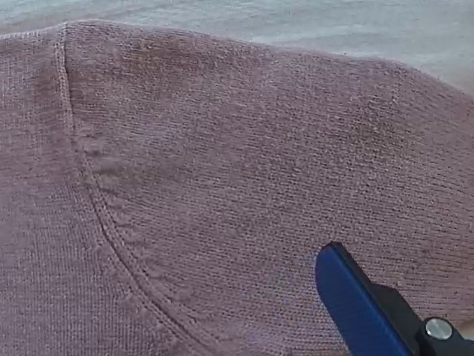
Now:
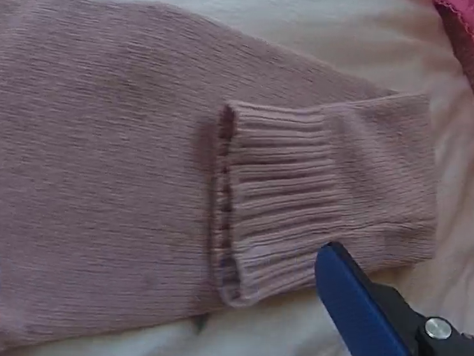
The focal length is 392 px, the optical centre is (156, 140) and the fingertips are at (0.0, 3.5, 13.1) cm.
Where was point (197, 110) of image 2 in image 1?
[421, 153]
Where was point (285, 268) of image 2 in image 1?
out of view
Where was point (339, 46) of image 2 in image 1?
out of view
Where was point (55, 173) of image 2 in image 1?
[317, 210]
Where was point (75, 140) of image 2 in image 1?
[333, 181]
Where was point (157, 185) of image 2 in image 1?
[395, 219]
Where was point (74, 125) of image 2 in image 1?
[332, 167]
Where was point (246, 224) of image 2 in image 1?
[459, 254]
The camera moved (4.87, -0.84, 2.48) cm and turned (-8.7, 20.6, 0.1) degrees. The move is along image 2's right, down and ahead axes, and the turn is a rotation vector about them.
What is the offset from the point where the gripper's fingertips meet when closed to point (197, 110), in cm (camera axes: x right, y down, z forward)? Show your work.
Match in image 1: (421, 153)
Lens distortion: too large to triangulate
Estimated depth: about 17.7 cm
Right of the camera = (x - centre x) * depth / focal length = (197 - 156) * 17.7 / 392 = 1.9 cm
Down from the camera = (y - centre y) * depth / focal length = (110 - 140) * 17.7 / 392 = -1.4 cm
Offset = (right, down, depth) - fingertips = (1.9, -1.4, 17.7) - (0.0, 3.5, 13.1) = (1.9, -4.9, 4.6) cm
Between the fingers? no
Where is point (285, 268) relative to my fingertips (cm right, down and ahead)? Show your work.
Match in image 1: out of view, so can't triangulate
Estimated depth: about 18.2 cm
Right of the camera: about 6.5 cm
Down from the camera: about 6.5 cm
Offset = (right, down, depth) - fingertips = (6.5, 6.5, 18.2) - (0.0, 3.5, 13.1) = (6.5, 3.0, 5.1) cm
Between the fingers? no
